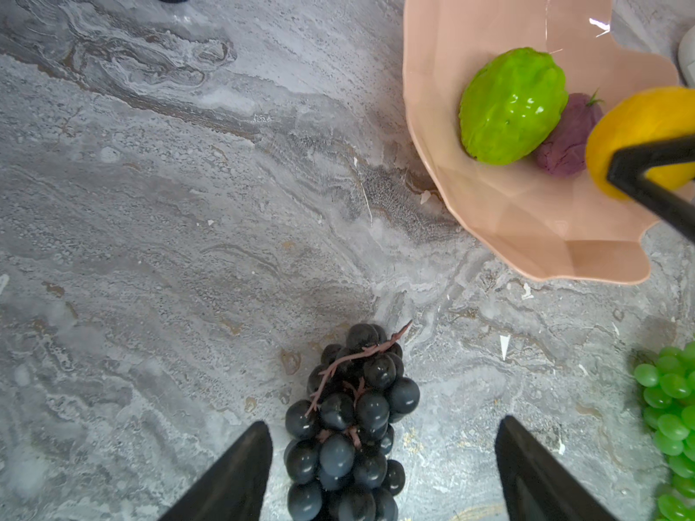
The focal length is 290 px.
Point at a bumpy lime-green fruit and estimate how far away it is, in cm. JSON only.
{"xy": [514, 98], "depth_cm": 19.6}
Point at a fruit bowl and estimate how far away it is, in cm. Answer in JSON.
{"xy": [563, 232], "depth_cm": 24.6}
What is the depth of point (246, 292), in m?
0.20
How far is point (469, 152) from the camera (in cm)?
23.8
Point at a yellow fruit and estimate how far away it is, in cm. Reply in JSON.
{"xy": [665, 113], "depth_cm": 15.0}
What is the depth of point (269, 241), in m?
0.20
